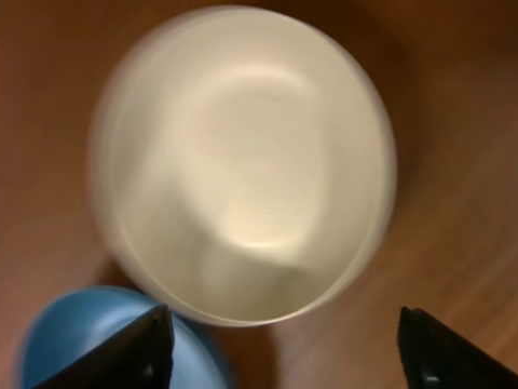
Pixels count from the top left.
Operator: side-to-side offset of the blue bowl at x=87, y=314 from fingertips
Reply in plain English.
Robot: The side-to-side move that centers the gripper on the blue bowl at x=87, y=314 is 17.6 centimetres left.
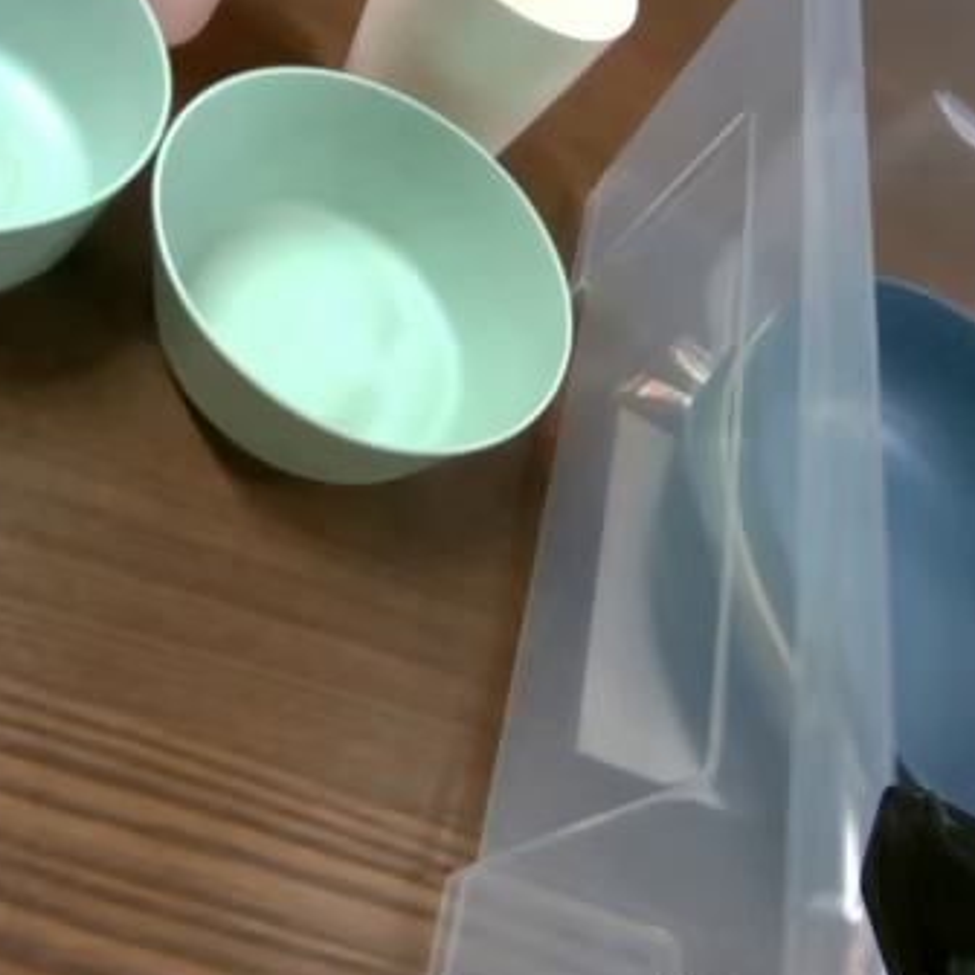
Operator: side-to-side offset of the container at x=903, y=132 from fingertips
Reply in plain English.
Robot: The side-to-side move that centers the gripper on the container at x=903, y=132 is 17.5 centimetres right.
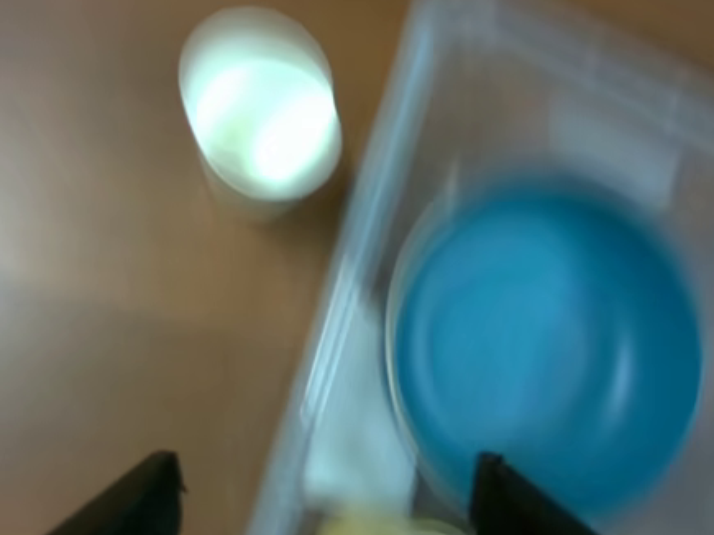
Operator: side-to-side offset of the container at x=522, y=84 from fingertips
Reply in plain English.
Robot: The side-to-side move that centers the gripper on the container at x=522, y=84 is 14.6 centimetres right.
